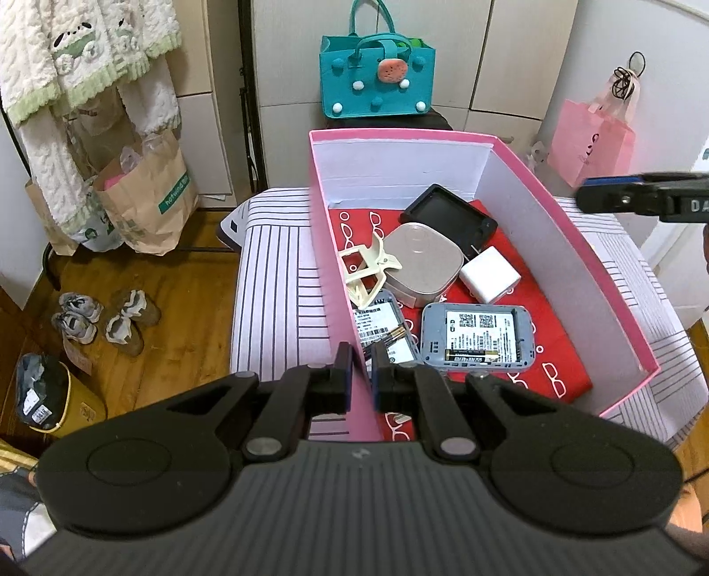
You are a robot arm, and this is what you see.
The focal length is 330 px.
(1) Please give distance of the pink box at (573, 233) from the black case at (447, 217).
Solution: approx. 13.8cm
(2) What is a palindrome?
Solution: A palindrome is a word or phrase that reads the same forwards and backwards.
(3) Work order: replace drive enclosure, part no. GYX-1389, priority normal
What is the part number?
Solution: GYX-1389
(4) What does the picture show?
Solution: A black gripper reaches toward an open pink-edged box holding several small items, on a striped cloth in a room with a wooden floor.
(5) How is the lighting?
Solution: The scene is brightly and fairly evenly lit.
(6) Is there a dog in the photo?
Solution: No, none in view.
